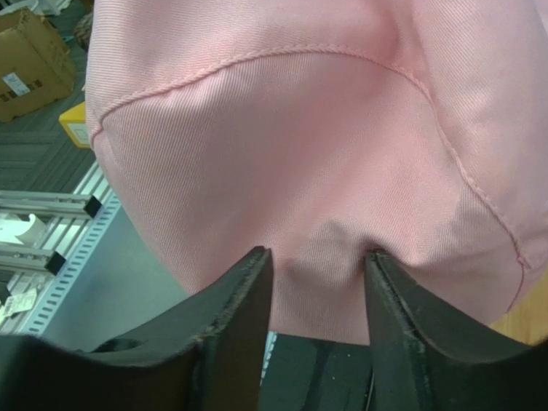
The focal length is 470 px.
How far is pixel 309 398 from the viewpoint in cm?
49.3

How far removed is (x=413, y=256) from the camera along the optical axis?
0.129 m

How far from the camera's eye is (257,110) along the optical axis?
12.6cm

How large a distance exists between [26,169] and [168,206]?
2.681 metres

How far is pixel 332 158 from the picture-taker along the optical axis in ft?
0.458

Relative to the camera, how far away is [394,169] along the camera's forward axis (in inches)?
5.27

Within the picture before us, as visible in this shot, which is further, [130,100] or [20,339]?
[130,100]

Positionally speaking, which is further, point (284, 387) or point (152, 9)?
point (284, 387)

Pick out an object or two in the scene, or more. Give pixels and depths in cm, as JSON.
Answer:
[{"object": "pink hat", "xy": [338, 86], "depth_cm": 12.9}]

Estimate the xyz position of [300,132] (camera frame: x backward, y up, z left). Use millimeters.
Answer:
(-134, 21, -8)

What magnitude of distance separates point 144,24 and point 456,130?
8.6cm

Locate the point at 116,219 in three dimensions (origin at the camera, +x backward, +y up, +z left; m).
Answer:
(-0.791, -0.022, 0.253)

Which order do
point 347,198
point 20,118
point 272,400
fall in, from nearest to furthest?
point 347,198, point 272,400, point 20,118

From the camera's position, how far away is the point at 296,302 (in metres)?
0.155

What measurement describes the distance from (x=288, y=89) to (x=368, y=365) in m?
0.433

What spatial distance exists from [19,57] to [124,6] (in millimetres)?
3105

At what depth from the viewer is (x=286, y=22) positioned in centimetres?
12.2

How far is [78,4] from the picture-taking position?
3.841 metres
